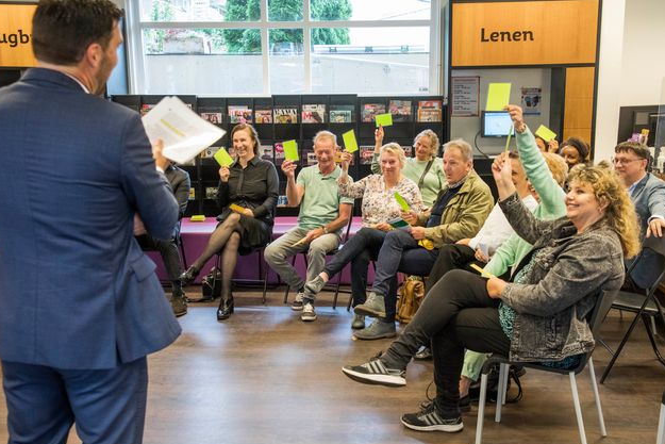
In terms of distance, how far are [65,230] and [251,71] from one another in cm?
621

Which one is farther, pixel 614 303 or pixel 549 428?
pixel 614 303

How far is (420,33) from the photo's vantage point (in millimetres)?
7197

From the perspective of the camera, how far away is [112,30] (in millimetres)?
1393

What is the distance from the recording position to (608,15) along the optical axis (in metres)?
6.15

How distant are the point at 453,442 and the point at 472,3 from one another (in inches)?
195

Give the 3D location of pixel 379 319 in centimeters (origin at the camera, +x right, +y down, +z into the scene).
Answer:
(31, 65, 402)

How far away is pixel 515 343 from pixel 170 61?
6082 millimetres

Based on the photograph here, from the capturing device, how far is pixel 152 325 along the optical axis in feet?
4.93

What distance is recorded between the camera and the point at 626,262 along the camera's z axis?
11.7 ft

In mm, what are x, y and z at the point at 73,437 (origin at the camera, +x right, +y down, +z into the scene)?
(-1182, 982, 2723)

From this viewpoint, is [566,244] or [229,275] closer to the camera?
[566,244]

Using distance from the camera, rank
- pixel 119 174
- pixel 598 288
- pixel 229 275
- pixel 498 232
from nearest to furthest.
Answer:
pixel 119 174 < pixel 598 288 < pixel 498 232 < pixel 229 275

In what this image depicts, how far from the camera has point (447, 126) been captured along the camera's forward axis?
21.6ft

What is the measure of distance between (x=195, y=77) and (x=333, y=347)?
4.59m

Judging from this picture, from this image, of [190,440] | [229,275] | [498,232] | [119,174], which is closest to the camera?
[119,174]

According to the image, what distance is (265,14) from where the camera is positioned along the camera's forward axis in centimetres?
714

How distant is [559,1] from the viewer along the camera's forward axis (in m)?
6.24

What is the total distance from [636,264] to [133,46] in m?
5.99

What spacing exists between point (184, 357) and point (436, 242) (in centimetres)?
174

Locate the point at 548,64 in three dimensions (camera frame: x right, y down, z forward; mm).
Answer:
(2250, -1640, 6313)

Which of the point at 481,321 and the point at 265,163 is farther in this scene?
the point at 265,163

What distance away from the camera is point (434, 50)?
716cm
